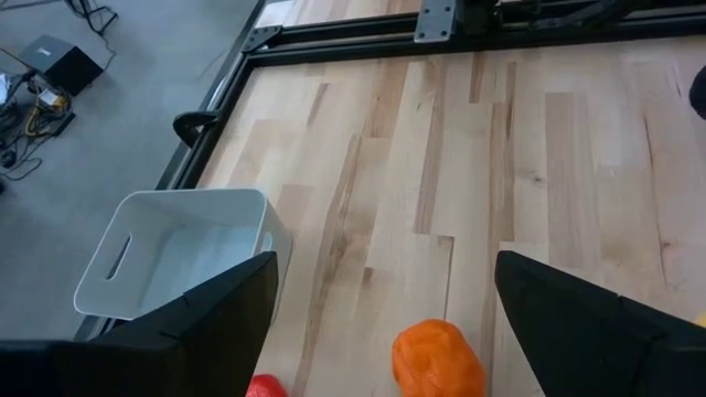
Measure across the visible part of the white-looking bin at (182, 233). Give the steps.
Physical size ≈ 21.3 cm
Opposite edges: (93, 256), (290, 250)
Size in the image = √((290 - 93)² + (256 - 250)²) = 197 px
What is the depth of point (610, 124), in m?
0.381
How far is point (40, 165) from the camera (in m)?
2.261
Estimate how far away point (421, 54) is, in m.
0.511
